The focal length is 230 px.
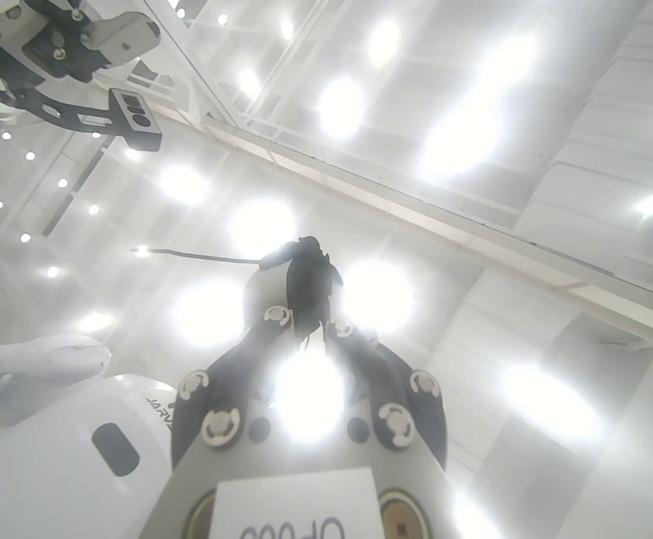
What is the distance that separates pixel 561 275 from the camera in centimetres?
403.3

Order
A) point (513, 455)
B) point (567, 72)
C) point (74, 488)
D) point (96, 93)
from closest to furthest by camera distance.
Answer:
1. point (74, 488)
2. point (567, 72)
3. point (513, 455)
4. point (96, 93)

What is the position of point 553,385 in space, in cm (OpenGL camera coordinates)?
(511.3, -250.2, -484.9)

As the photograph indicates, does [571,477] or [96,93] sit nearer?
[571,477]

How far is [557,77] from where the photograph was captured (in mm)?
4313

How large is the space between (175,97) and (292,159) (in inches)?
150.72

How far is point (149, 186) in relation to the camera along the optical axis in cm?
620.6

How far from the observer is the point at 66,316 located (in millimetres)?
5981

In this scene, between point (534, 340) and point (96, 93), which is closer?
point (534, 340)

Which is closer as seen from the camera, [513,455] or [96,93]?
[513,455]

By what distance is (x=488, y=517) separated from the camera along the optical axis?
5036 mm

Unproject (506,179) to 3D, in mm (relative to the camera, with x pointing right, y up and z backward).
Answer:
(3818, 1742, -4516)

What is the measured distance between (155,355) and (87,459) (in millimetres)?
7008

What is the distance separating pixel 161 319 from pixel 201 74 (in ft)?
20.889

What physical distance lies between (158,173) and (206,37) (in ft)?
13.368

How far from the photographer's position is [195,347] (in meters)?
5.612

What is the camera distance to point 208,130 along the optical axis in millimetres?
6573

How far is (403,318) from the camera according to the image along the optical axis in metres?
5.408

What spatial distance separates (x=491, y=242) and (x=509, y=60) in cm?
371.9

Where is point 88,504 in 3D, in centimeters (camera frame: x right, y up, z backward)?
(-22.4, -23.4, -22.5)

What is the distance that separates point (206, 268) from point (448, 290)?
5883 millimetres

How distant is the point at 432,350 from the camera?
5283mm

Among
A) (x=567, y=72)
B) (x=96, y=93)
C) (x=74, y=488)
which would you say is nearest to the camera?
(x=74, y=488)
